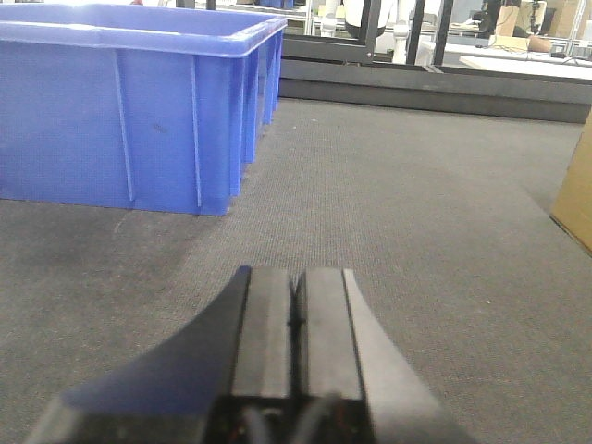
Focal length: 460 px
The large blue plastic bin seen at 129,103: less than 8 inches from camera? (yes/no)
no

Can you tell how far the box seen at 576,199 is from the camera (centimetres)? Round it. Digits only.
48

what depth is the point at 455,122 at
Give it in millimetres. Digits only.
929

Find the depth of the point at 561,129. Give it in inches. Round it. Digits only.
37

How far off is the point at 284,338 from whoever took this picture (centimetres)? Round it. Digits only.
8

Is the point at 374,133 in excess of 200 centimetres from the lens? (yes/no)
no

